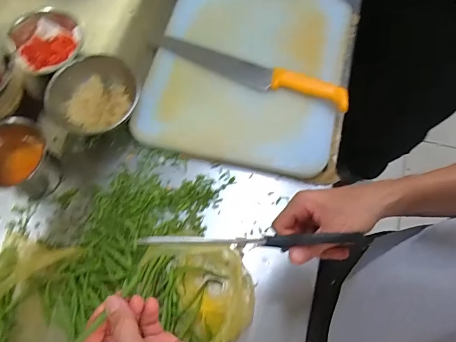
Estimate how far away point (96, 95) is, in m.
0.63
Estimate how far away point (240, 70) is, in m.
0.66
